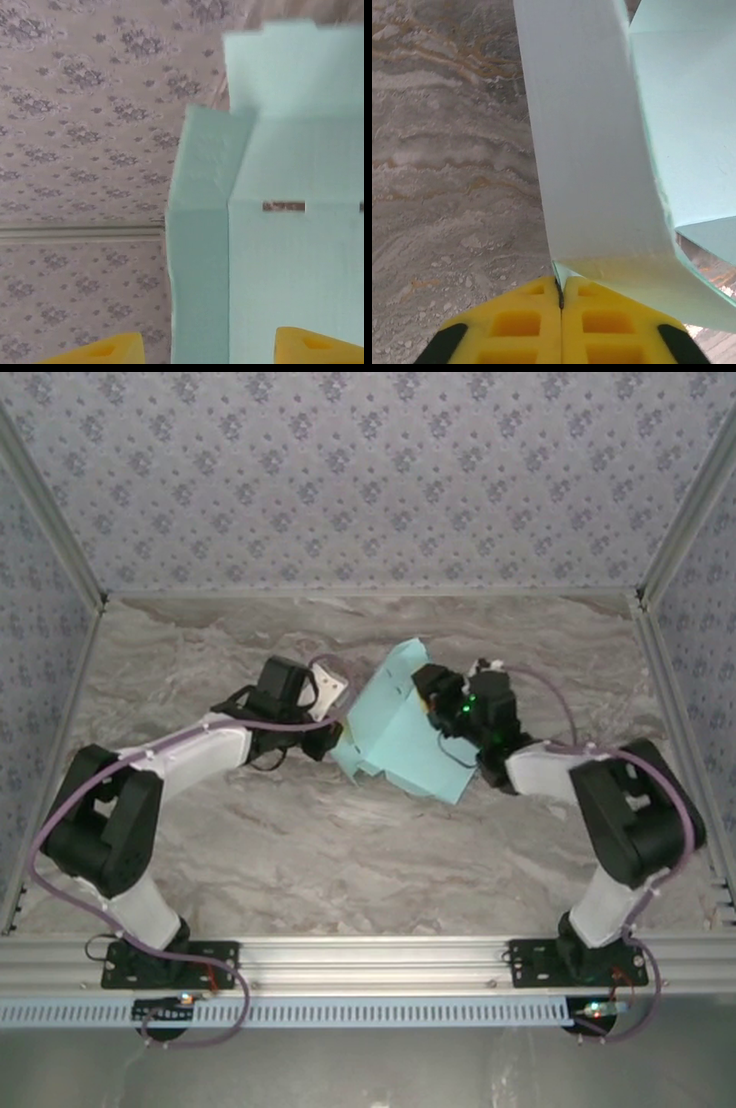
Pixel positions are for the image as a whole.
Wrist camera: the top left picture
Question: how much to nudge the hand left or right for the paper box at [330, 266]
[mm]
Answer: right: 59

Question: How far should I advance the hand so its fingertips are level with the paper box at [330, 266] in mm? Just the number.
Answer: 72

